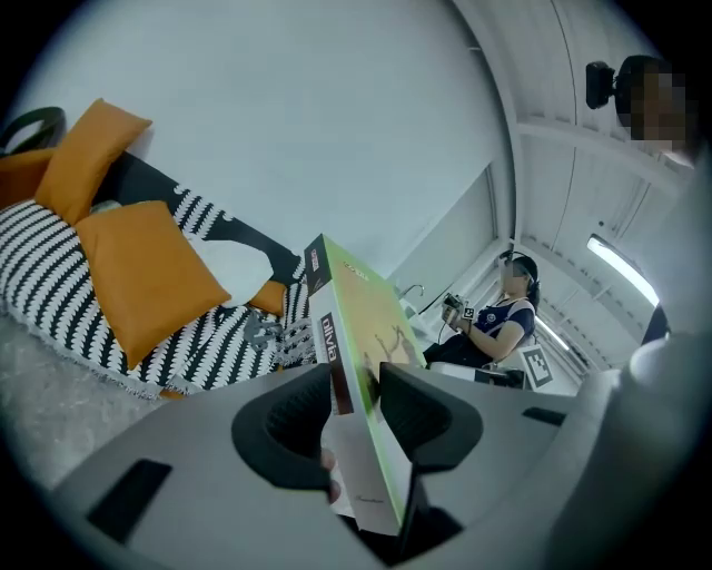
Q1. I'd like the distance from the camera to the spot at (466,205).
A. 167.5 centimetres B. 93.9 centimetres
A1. A

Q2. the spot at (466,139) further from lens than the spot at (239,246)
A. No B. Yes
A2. B

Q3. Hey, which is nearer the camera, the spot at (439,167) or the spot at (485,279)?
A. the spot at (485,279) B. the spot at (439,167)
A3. B

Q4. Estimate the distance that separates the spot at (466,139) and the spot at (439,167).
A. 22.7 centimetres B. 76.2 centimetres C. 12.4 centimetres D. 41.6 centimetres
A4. D

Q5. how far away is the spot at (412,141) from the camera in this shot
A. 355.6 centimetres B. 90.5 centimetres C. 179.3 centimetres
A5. B

